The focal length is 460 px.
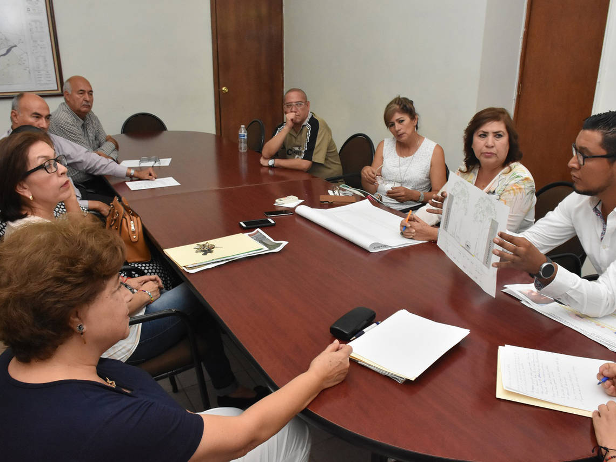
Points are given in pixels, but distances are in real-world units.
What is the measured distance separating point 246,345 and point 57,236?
0.55 m

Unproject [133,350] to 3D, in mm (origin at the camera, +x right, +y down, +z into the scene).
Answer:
(-579, 399, 1552)

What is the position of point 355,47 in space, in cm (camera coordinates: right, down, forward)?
(49, -192, 483)

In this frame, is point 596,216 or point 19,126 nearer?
point 596,216

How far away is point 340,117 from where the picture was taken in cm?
526

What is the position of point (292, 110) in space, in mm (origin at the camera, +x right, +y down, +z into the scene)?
(-114, -916, 3516)

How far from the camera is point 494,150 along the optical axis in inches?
91.1

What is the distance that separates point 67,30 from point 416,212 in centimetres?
466

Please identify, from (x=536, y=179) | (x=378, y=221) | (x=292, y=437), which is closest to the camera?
(x=292, y=437)

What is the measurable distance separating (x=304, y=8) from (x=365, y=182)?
3.40 m

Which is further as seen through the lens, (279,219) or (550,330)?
(279,219)

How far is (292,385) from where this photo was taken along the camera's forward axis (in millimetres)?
1027

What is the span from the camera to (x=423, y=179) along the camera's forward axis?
9.94ft

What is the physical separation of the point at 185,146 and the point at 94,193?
3.33 feet

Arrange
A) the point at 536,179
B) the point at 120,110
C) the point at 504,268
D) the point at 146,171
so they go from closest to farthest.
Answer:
the point at 504,268
the point at 146,171
the point at 536,179
the point at 120,110

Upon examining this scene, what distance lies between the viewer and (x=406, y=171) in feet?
10.1

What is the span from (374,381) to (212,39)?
5.65m

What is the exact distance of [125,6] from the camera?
527 centimetres

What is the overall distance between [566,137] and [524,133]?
33cm

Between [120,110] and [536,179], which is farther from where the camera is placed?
[120,110]

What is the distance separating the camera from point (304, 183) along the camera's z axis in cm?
291

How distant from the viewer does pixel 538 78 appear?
3478 millimetres

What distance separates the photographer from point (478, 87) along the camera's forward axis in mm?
3501
